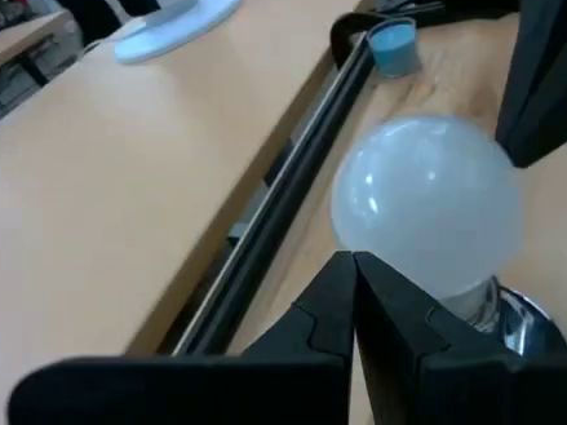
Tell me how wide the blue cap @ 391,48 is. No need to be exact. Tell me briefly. The width of the blue cap @ 391,48 is 5 centimetres.
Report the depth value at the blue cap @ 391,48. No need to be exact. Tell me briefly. The camera is separated from the blue cap @ 391,48 by 42 centimetres.
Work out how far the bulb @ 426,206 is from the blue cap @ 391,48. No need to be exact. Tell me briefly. A straight line from the bulb @ 426,206 to the blue cap @ 391,48 would be 35 centimetres long.
